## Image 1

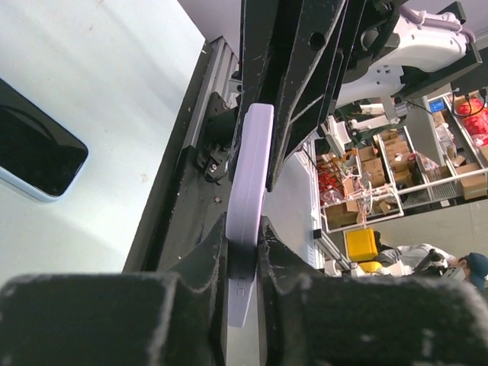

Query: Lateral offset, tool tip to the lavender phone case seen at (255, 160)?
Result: 0.6cm to the right
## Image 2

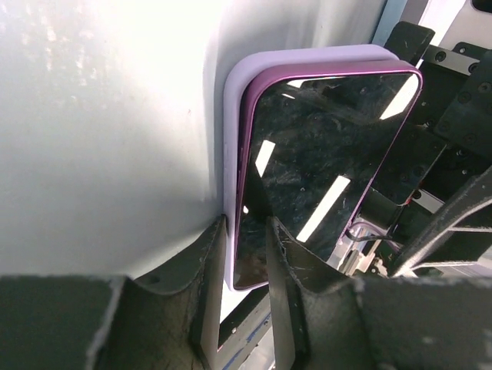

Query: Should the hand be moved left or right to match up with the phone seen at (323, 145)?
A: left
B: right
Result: B
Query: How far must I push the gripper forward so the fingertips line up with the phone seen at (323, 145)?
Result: 1.8cm
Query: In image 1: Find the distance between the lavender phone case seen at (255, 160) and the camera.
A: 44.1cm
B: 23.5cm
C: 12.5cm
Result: C
